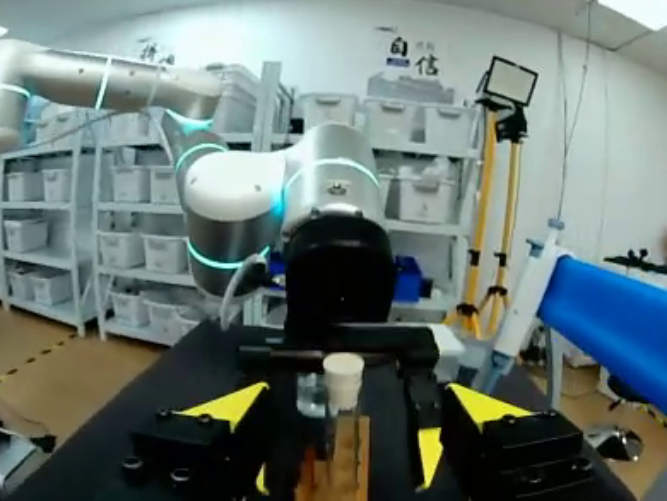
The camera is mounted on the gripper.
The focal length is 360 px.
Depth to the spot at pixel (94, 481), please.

269 millimeters.

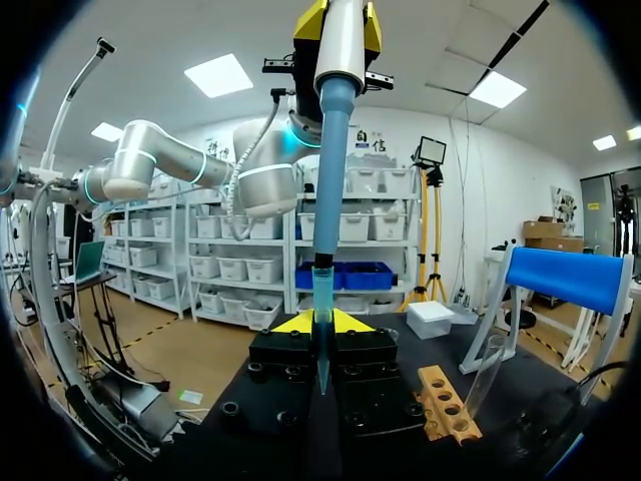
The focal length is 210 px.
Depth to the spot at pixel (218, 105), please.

2138 millimeters.

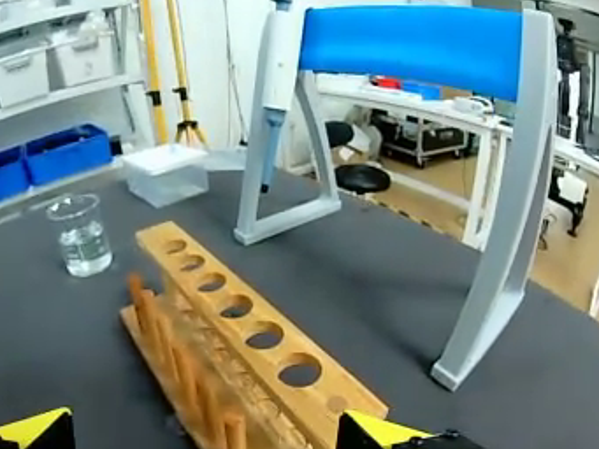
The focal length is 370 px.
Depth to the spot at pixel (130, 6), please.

1458 millimeters.

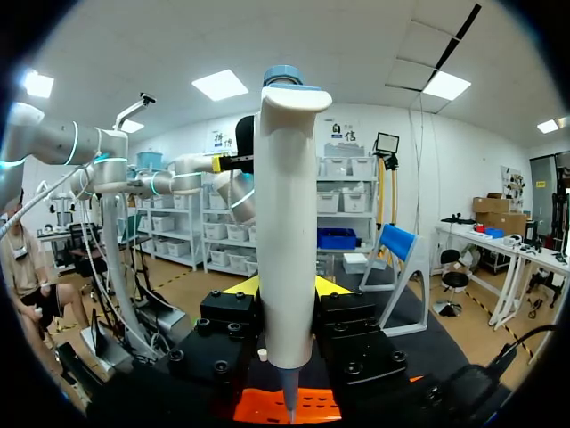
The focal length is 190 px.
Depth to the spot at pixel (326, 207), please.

2088 millimeters.

